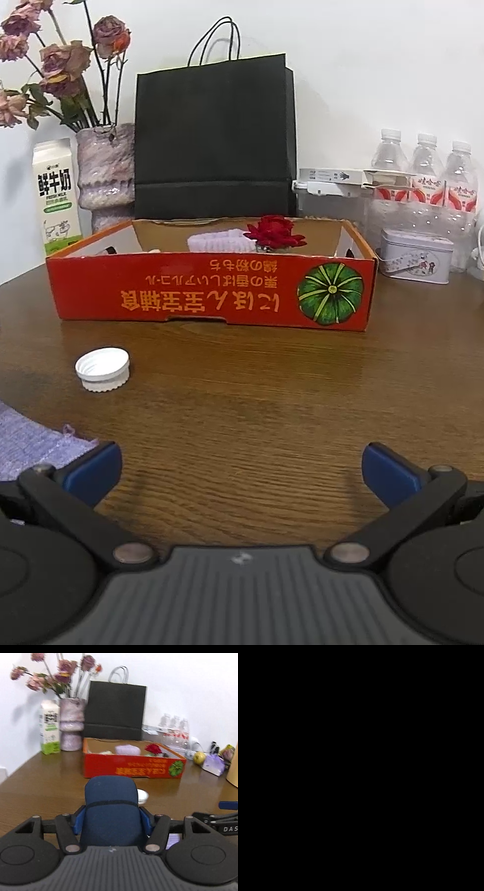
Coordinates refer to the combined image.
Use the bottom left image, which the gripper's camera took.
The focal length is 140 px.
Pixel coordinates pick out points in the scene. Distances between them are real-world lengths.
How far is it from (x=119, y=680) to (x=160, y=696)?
0.759ft

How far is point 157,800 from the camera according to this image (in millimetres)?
304

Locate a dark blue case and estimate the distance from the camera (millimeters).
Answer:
(111, 812), 121 millimeters

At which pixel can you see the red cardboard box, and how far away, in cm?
[132,767], 37.6 cm

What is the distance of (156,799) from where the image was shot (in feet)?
1.02

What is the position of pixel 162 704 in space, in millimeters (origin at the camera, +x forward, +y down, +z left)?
(643, -363, -239)

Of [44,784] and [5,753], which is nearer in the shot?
[44,784]

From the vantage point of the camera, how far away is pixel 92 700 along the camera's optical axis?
51.0 cm

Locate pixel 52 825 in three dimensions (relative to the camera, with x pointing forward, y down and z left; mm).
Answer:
(87, 39, 49)

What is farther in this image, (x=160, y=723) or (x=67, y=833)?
(x=160, y=723)

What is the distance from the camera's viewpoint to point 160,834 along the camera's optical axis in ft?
0.24

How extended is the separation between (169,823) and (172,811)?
205 mm

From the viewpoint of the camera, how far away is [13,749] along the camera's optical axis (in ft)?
2.07

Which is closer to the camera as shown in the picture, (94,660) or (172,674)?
(94,660)

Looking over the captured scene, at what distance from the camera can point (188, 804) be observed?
301 mm

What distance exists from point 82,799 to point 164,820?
217 mm

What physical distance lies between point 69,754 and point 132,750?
0.26m

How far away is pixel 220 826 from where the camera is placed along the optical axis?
0.14 metres

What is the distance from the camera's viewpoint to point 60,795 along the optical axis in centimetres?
28.0
